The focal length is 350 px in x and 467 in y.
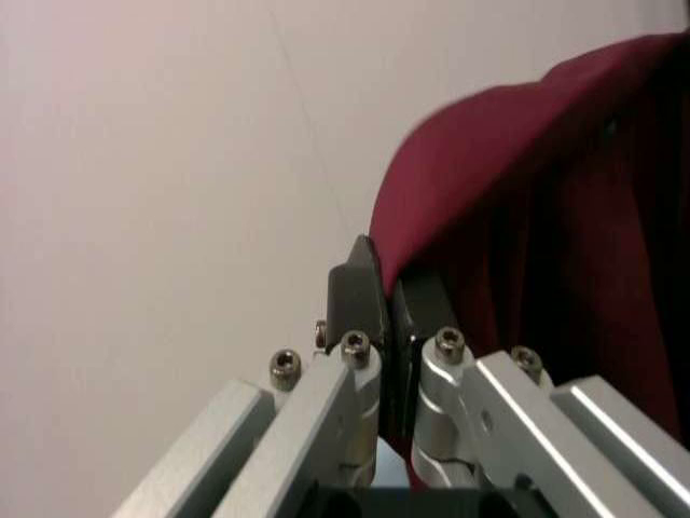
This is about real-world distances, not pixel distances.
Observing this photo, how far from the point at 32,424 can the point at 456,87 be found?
3.062ft

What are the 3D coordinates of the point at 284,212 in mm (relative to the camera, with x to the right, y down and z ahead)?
(-110, -70, 672)

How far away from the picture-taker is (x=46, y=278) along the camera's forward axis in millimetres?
621

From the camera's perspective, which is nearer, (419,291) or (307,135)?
(419,291)

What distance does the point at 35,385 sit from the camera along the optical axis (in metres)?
0.64

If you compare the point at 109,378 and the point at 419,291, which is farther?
the point at 109,378

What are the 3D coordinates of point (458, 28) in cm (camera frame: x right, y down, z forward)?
(23.1, -34.3, 68.6)

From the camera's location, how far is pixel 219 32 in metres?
0.62

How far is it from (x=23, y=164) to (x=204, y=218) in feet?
1.00

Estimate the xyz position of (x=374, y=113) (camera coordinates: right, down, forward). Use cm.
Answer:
(6.4, -21.3, 67.8)

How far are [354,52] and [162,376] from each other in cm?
58.9

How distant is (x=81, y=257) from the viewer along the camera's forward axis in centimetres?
62.6

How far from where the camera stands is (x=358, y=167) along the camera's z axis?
683 millimetres

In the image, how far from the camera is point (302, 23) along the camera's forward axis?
0.64 m

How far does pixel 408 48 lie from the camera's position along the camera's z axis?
2.217 feet

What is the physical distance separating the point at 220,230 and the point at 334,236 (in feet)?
0.71

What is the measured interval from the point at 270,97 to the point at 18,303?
1.721 feet

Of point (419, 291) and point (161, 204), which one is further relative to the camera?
point (161, 204)

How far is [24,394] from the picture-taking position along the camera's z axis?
2.078 feet

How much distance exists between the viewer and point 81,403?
0.65m

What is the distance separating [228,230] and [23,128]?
0.36m
